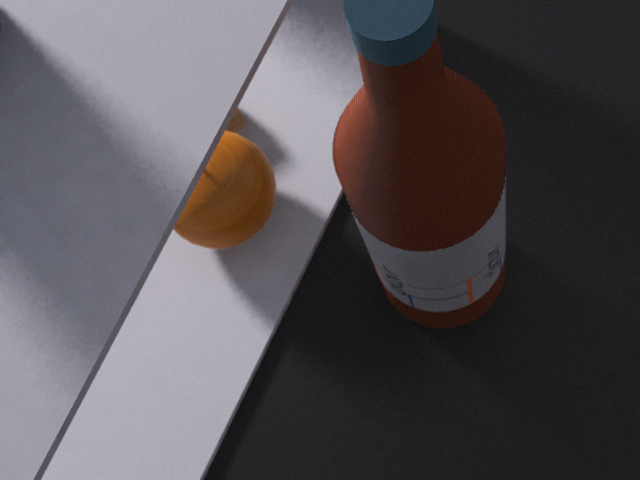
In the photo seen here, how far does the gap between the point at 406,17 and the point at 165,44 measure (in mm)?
163

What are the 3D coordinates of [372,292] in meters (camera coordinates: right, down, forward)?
(0.033, 0.033, 0.604)

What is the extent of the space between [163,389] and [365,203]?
0.793ft

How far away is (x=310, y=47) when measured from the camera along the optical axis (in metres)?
0.661

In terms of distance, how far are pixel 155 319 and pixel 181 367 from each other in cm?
3.7

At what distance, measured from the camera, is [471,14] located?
0.654m

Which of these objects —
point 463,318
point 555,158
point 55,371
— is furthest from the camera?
point 555,158

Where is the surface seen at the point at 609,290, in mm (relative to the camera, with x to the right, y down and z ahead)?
(172, 30, 578)

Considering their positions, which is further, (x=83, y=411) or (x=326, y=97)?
(x=326, y=97)

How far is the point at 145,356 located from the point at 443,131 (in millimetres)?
301

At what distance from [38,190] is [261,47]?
0.118 meters

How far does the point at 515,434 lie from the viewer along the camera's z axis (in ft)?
1.842

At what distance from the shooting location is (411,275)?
49.0 centimetres

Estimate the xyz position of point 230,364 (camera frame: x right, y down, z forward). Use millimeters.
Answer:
(-55, 77, 599)

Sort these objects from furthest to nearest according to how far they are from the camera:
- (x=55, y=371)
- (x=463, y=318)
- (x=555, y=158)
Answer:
(x=555, y=158) > (x=463, y=318) > (x=55, y=371)

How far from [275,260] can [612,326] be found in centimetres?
20.8

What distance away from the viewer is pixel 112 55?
1.473 feet

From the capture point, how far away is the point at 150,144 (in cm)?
43.0

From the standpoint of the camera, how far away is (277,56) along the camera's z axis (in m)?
0.663

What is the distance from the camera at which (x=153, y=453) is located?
589mm

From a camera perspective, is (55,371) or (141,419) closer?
(55,371)

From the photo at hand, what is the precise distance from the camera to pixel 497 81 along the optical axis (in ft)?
2.083
